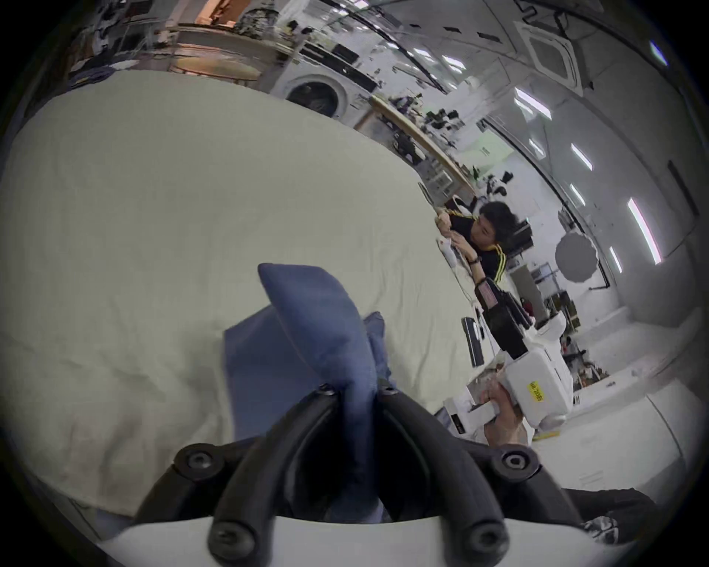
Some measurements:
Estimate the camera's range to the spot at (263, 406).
19.7 centimeters
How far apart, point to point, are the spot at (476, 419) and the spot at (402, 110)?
725.3 centimeters
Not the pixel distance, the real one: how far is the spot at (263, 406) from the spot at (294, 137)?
65.3 centimeters
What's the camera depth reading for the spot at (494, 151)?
359.2 centimeters
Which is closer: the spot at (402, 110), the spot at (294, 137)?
The spot at (294, 137)
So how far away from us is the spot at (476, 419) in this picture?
24.8 centimeters
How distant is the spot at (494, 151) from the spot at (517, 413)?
565.7 centimeters
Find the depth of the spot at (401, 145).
362.4 centimeters
